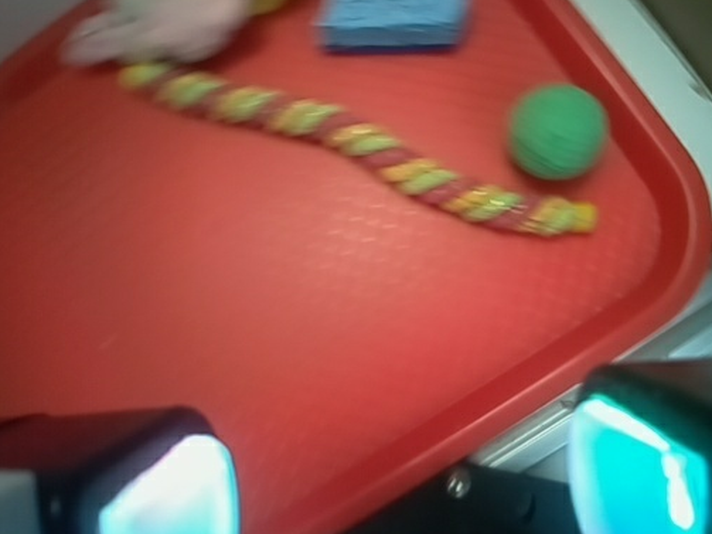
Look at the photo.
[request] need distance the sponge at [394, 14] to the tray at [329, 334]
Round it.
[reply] 16 cm
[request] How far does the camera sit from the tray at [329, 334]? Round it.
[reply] 22 cm
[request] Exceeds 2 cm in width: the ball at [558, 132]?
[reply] yep
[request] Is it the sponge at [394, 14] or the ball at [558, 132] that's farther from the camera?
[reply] the sponge
